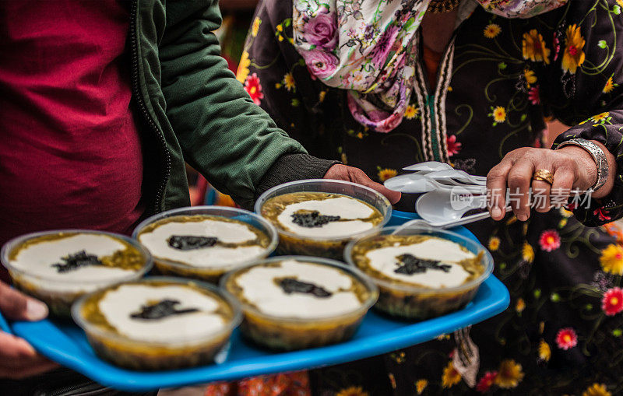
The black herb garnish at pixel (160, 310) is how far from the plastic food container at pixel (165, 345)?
0.04m
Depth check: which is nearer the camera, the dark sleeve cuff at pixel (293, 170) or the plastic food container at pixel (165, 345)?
the plastic food container
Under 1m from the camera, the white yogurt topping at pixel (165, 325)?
yep
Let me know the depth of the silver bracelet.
0.82m
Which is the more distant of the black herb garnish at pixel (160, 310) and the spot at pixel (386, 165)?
the spot at pixel (386, 165)
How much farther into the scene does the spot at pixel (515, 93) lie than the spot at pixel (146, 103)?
0.21m
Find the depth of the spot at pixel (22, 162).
0.68m
